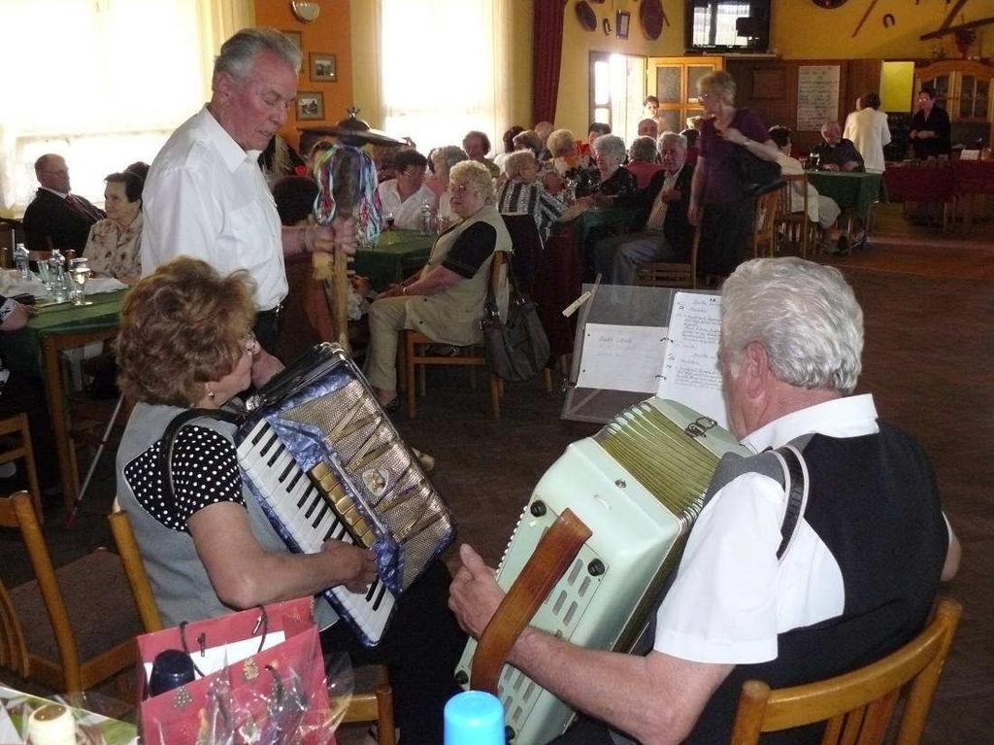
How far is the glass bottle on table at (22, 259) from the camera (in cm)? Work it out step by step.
Edges: (20, 243), (23, 279)
Physical size: about 14.9 cm
Size in the image = sqrt((23 - 20)^2 + (279 - 243)^2) = 36 px
Focal length: about 1030 px
Depth = focal length * physical size / size in the image = 1030 * 14.9 / 36 = 426.3 cm
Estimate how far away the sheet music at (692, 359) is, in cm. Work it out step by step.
Edges: (712, 293), (720, 425)
Physical size: about 30.1 cm
Size in the image = sqrt((720 - 712)^2 + (425 - 293)^2) = 132 px
Depth = focal length * physical size / size in the image = 1030 * 30.1 / 132 = 234.9 cm
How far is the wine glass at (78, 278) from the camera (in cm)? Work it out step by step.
Edges: (79, 257), (82, 304)
Physical size: about 18.0 cm
Size in the image = sqrt((82 - 79)^2 + (304 - 257)^2) = 47 px
Depth = focal length * physical size / size in the image = 1030 * 18.0 / 47 = 394.5 cm
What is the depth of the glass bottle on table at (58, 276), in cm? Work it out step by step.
Edges: (56, 250), (60, 303)
Physical size: about 20.3 cm
Size in the image = sqrt((60 - 56)^2 + (303 - 250)^2) = 53 px
Depth = focal length * physical size / size in the image = 1030 * 20.3 / 53 = 394.5 cm
